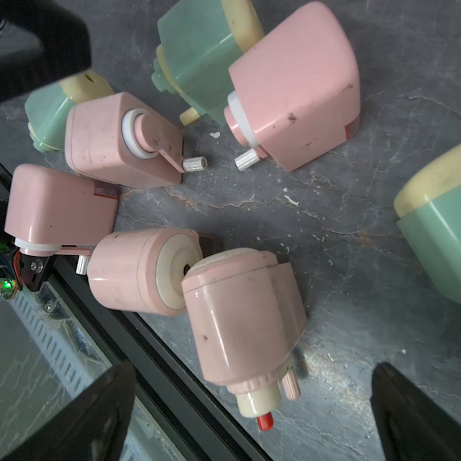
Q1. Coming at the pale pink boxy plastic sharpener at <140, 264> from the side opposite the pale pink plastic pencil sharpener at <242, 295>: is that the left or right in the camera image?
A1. Left.

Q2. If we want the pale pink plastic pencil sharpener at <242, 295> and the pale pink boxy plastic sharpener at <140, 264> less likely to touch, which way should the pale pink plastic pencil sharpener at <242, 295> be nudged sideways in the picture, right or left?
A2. Right.

